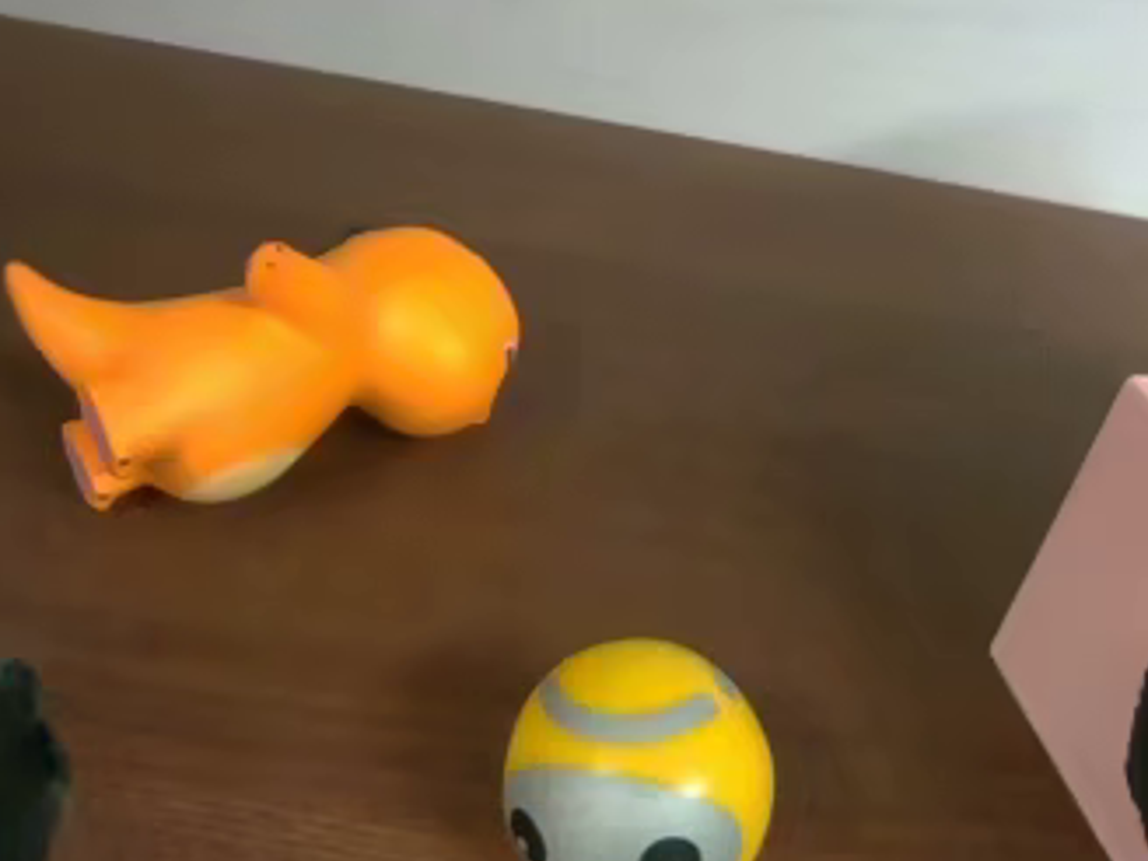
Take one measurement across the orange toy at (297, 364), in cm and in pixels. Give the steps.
True size ≈ 12.9 cm
Edge pixels: (73, 386), (516, 344)
Size in pixels = √((516 - 73)² + (386 - 344)²) = 445 px
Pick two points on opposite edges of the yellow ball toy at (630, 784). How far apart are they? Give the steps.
True size ≈ 5.7 cm
Edge pixels: (505, 784), (771, 784)
Size in pixels = 771 - 505 = 266 px
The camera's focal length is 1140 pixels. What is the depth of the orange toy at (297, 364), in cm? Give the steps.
Depth = focal length × true size / size in pixels = 1140 × 12.9 / 445 = 33.0 cm
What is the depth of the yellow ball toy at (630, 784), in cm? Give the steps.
Depth = focal length × true size / size in pixels = 1140 × 5.7 / 266 = 24.4 cm
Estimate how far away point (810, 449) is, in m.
0.404
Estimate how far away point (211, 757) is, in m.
0.267
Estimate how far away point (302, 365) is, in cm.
32.3
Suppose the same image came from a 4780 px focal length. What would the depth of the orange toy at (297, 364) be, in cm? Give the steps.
Depth = focal length × true size / size in pixels = 4780 × 12.9 / 445 = 138.6 cm
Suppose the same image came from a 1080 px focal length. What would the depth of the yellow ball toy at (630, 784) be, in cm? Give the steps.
Depth = focal length × true size / size in pixels = 1080 × 5.7 / 266 = 23.1 cm
